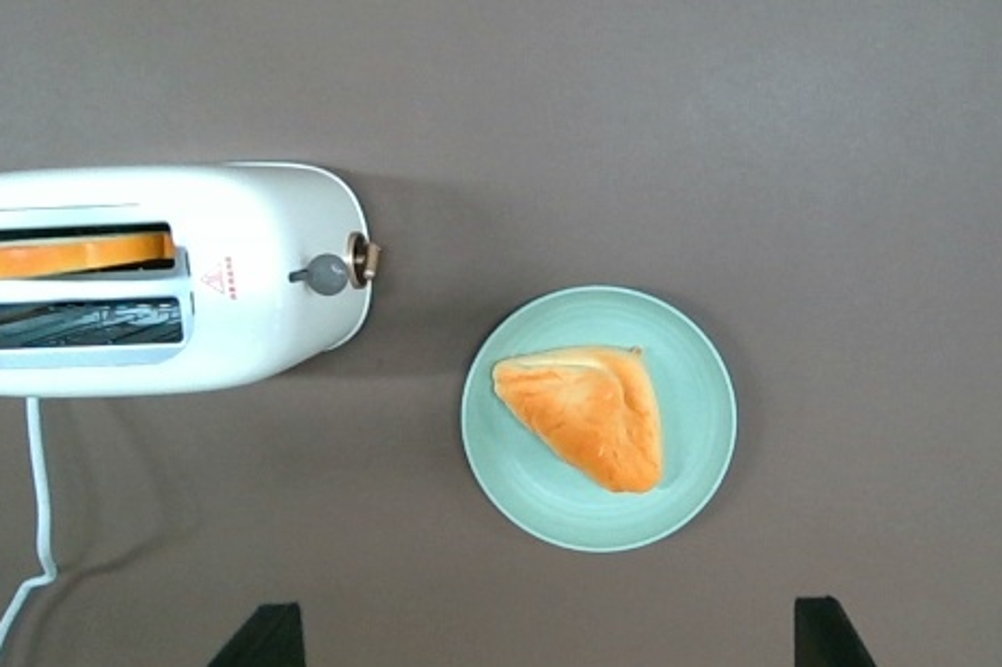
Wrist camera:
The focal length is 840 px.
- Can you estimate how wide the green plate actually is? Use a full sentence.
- The physical width of the green plate comes out to 0.199 meters.
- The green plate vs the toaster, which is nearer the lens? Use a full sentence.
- Between the toaster and the green plate, the nearer to the camera turns out to be the toaster.
